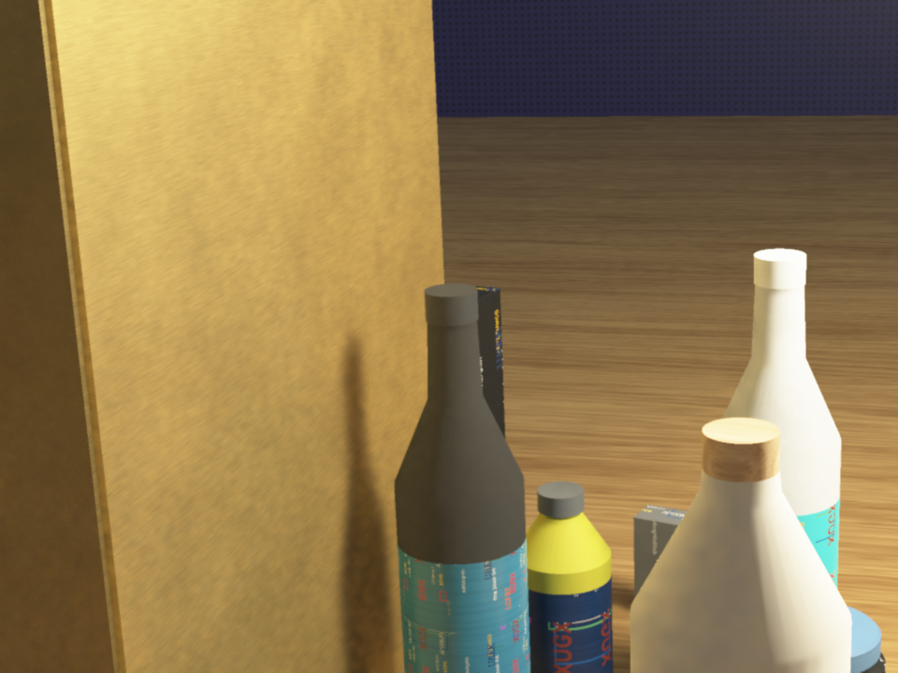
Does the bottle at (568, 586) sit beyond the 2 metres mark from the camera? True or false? False
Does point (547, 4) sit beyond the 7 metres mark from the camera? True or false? False
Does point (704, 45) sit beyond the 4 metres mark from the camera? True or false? False
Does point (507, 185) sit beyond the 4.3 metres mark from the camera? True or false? False
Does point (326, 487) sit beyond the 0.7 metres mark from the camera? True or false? True
